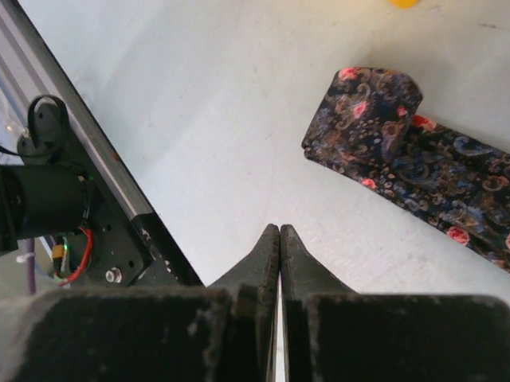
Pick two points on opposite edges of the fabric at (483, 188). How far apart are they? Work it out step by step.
True size ≈ 5.4 cm
Opposite edges: (455, 239), (504, 153)
Apparent size = √((504 - 455)² + (239 - 153)²) = 99 px
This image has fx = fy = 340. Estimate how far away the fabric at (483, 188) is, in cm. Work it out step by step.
Distance from the camera = focal length × true size / apparent size = 340 × 5.4 / 99 = 18.5 cm
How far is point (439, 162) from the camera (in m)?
0.193
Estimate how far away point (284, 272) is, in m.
0.093
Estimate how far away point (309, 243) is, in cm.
23.7
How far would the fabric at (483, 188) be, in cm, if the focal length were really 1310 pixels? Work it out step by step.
Distance from the camera = focal length × true size / apparent size = 1310 × 5.4 / 99 = 71.5 cm
